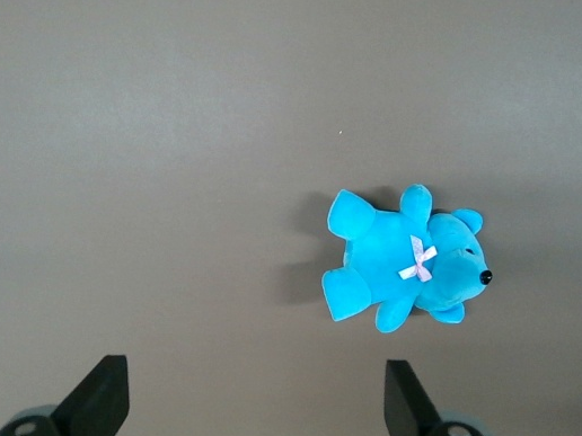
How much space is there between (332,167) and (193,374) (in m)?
0.333

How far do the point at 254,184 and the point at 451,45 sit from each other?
28.1 centimetres

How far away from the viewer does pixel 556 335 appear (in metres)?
0.561

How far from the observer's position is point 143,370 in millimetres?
594

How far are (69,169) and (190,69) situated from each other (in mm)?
197

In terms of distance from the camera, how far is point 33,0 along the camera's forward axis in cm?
50.7

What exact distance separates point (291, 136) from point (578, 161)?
0.344m

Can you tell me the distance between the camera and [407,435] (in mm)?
115

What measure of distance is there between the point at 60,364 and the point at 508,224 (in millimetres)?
616

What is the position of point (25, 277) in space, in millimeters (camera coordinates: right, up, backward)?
(-350, -79, -567)

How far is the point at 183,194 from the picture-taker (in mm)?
545

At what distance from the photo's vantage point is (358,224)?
51.4 centimetres

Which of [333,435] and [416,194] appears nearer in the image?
[416,194]

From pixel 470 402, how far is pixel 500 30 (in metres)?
0.472

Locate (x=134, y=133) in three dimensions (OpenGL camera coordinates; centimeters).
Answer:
(-19.1, 10.4, -53.2)

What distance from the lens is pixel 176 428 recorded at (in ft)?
1.978

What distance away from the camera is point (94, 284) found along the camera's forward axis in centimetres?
56.7

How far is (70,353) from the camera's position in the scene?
1.925ft

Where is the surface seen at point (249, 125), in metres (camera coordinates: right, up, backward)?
(-0.050, 0.112, -0.528)

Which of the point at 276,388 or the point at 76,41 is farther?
the point at 276,388
